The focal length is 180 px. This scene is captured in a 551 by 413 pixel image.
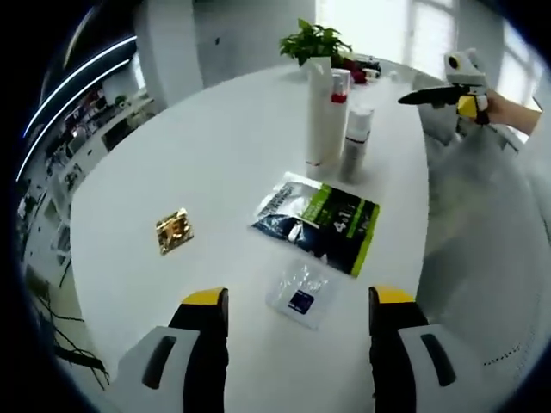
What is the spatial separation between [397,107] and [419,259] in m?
0.656

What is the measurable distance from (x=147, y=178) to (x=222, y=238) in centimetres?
28.9

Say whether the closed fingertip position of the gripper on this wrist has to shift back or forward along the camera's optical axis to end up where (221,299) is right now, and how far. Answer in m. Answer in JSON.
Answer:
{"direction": "back", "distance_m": 0.036}

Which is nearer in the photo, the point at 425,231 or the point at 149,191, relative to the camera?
the point at 425,231

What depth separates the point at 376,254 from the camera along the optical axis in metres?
0.211

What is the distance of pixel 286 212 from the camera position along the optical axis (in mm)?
248

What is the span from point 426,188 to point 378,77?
1347mm

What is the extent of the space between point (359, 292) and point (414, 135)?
0.482 meters

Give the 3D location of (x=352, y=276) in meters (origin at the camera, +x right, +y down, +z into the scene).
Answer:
(0.068, 0.075, 0.195)

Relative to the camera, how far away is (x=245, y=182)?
29.2 cm

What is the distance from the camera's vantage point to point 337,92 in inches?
8.45

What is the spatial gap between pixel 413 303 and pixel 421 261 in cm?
16.7

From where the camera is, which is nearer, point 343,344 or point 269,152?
point 343,344

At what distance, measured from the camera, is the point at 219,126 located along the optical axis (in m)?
0.441

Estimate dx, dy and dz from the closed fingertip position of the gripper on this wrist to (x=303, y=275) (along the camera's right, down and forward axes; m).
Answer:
(0.014, 0.022, 0.075)

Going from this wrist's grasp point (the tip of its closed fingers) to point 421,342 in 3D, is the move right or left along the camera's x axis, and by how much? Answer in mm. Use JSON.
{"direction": "right", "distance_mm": 53}

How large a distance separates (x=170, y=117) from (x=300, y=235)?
30.77 inches

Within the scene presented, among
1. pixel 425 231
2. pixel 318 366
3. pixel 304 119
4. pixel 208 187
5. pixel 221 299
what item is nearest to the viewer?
pixel 221 299

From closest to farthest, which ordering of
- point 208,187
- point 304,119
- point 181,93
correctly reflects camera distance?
point 208,187
point 304,119
point 181,93

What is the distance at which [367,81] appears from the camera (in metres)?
0.861

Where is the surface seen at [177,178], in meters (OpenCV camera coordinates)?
(-0.234, -0.068, 0.311)

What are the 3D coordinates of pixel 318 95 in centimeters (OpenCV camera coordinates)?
(2.8, -13.5, 17.8)

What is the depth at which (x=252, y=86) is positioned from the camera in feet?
2.402

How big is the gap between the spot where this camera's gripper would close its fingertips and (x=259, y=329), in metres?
0.089

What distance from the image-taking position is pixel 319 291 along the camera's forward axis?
0.615 ft

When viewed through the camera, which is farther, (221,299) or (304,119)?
(304,119)

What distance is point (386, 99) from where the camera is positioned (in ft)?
2.060
